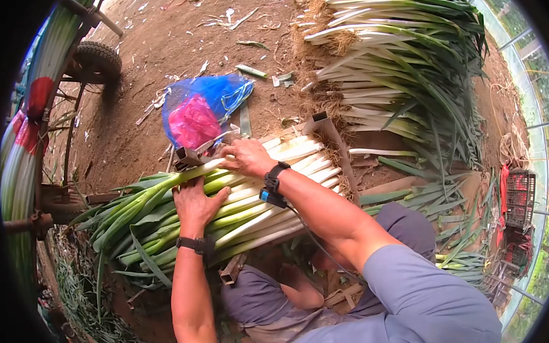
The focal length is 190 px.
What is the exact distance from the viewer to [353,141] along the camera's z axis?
70.6 cm

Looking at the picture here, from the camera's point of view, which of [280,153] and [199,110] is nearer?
[280,153]

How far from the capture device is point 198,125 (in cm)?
73.5

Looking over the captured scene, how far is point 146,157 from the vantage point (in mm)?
780

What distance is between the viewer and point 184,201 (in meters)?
0.41

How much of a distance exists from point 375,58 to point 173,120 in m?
0.87

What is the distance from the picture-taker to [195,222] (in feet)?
1.24

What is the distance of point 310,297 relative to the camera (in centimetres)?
51.7

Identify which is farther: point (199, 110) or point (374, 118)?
point (199, 110)

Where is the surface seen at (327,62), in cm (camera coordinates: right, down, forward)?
(18.6, -40.0, 58.0)

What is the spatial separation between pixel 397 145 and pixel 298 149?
1.626ft

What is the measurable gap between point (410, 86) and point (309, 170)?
54.5 centimetres

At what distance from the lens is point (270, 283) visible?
394mm

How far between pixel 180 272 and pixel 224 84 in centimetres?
72.9

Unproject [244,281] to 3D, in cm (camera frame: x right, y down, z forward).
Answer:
(-6.8, 24.0, 35.7)

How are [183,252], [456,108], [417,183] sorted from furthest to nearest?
1. [417,183]
2. [456,108]
3. [183,252]

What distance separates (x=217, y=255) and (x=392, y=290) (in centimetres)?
40.3

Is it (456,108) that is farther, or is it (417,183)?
(417,183)

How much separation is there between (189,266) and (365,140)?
2.422 feet

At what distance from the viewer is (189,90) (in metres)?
0.73

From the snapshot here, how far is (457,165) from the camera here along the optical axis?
0.63m

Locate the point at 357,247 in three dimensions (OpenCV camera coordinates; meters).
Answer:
(0.128, 0.118, 0.255)

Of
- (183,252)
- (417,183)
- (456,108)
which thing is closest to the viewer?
(183,252)
